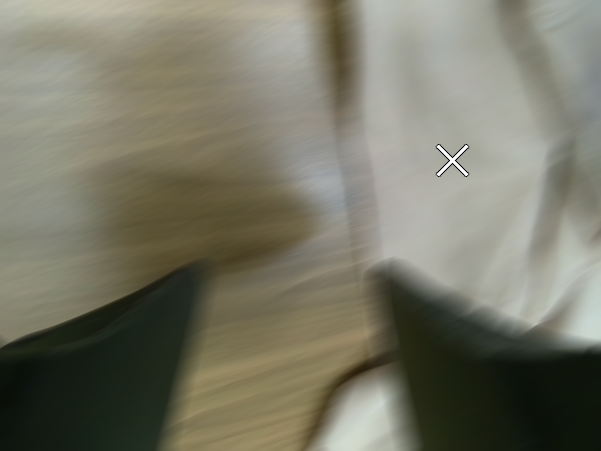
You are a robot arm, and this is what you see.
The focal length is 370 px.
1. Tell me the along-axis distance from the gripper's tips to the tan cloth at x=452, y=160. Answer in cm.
6.1 cm
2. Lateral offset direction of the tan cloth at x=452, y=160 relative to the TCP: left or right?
right
